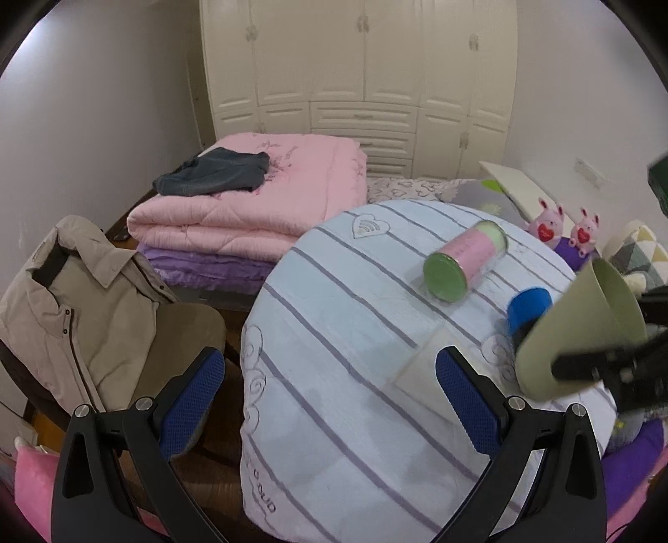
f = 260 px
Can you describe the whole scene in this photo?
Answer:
A bedroom is seen from between black gripper jaws with blue pads, with a round table under a striped white cloth in front. A pink and green cylinder lies on the table, and another gripper at the right holds a pale green cup-like object. Behind are a bed with folded pink and purple bedding, a chair draped with a beige jacket, and a white wardrobe.
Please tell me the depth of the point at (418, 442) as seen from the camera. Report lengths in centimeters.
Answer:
18.1 cm
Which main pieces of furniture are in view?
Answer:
A table, a chair, a bed and a wardrobe
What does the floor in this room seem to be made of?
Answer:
Brown wood or wood-look boards
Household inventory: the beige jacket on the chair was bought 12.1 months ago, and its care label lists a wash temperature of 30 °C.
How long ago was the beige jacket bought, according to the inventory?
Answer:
The beige jacket was bought 12.1 months ago.
